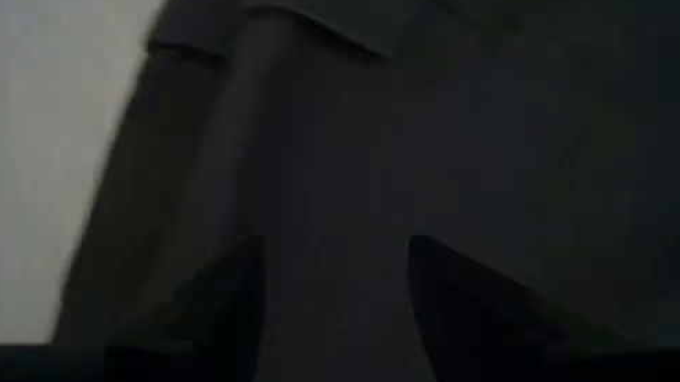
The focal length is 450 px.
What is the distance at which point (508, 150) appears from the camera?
219mm

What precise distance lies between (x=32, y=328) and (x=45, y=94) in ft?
0.36

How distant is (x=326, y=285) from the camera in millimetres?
195

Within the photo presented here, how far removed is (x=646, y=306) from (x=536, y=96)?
0.11 meters

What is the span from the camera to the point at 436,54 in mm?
225

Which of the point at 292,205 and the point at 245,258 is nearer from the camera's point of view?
the point at 245,258

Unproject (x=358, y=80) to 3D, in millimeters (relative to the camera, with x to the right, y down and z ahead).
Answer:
(8, -53, 217)

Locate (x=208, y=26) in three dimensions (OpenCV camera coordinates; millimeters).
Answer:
(-65, -81, 216)

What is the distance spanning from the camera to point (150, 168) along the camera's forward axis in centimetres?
20.1

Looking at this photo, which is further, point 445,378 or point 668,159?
point 668,159

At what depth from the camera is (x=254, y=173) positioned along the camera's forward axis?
7.91 inches

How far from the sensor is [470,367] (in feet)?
0.26

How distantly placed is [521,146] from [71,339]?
220 millimetres

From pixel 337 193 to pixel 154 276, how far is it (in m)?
0.09

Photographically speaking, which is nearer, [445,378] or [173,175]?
[445,378]

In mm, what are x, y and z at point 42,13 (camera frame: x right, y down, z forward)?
(-154, -92, 216)

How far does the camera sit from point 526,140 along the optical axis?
8.68 inches

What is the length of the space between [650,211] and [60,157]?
0.909 feet

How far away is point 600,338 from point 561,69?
7.90 inches

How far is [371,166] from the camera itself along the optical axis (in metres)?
0.21

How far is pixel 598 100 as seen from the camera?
9.00 inches
